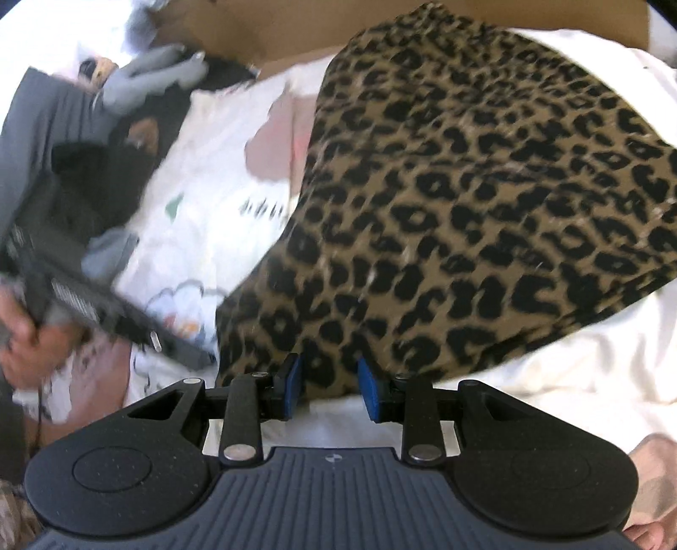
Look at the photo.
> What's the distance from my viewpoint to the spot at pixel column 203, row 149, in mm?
Approximately 414 mm.
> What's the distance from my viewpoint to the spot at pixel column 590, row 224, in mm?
Approximately 115 mm.
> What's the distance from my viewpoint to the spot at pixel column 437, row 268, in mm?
Approximately 151 mm.
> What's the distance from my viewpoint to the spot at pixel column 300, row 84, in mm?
Approximately 351 mm.
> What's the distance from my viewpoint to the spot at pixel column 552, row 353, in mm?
Approximately 108 mm.
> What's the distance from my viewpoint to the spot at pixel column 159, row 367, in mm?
Approximately 223 mm.
